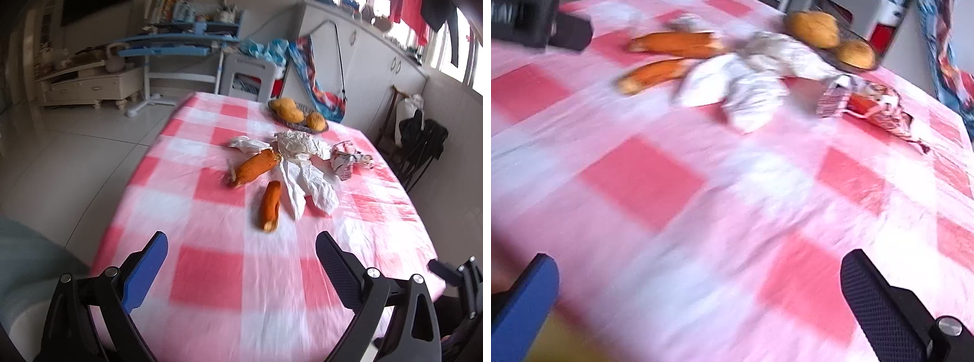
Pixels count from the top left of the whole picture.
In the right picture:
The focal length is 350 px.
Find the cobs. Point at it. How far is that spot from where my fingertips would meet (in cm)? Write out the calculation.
Where the fingertips would meet: at (702, 255), depth ≈ 12.9 cm
Cobs: at (674, 42), depth ≈ 30.1 cm
Ahead = object depth − fingertip depth = 30.1 − 12.9 = 17.2 cm
Right of the fingertips ≈ -2.4 cm
Down from the fingertips ≈ -14.1 cm
Total distance = √(ahead² + right² + down²) = √(17.2² + (-2.4)² + (-14.1)²) = 22.4 cm
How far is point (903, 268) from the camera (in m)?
0.194
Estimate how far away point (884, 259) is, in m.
0.196
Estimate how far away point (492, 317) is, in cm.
6.9
